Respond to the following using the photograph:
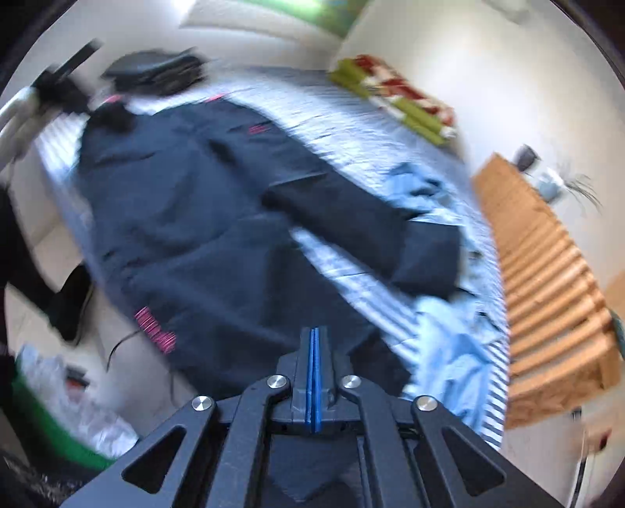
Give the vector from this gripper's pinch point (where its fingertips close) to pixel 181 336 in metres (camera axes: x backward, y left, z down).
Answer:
(-0.051, 0.114, 0.018)

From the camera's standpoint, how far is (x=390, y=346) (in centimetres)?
26.5

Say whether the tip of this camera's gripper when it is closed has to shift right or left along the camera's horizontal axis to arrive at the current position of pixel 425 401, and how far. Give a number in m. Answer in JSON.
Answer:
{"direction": "right", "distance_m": 0.034}

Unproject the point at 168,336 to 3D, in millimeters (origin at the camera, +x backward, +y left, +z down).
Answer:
(-176, 124, 55)

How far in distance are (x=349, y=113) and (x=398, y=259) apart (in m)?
0.738

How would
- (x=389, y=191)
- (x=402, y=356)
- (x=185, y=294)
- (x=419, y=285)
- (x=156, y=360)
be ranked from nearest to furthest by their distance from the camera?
(x=185, y=294), (x=402, y=356), (x=419, y=285), (x=389, y=191), (x=156, y=360)

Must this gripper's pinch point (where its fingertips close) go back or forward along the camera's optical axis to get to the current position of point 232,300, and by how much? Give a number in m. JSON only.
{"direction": "forward", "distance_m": 0.093}

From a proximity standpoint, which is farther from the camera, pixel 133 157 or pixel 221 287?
pixel 133 157

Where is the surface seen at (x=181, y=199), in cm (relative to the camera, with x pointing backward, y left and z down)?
(-25.8, 16.3, -9.0)

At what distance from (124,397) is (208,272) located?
22.13 inches

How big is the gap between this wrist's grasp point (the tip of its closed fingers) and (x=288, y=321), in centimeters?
11.0

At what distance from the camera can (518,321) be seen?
1.360 ft

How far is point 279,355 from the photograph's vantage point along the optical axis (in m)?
0.210

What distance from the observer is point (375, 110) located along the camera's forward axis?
1.075 metres

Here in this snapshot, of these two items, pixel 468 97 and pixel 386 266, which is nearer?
pixel 386 266

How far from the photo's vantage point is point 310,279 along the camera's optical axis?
0.897 feet

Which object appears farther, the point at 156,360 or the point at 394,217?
the point at 156,360

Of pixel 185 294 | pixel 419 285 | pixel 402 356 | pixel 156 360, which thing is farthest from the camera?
pixel 156 360

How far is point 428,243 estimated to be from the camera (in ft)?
1.111

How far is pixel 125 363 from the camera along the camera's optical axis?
485 millimetres

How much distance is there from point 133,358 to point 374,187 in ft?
2.465

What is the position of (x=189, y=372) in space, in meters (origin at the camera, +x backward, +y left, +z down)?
(-0.172, 0.104, 0.085)

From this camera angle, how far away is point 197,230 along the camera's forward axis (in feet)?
0.813

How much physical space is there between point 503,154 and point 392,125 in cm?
107.0

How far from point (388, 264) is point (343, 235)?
0.254ft

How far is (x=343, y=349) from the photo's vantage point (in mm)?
233

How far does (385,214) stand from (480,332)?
0.897ft
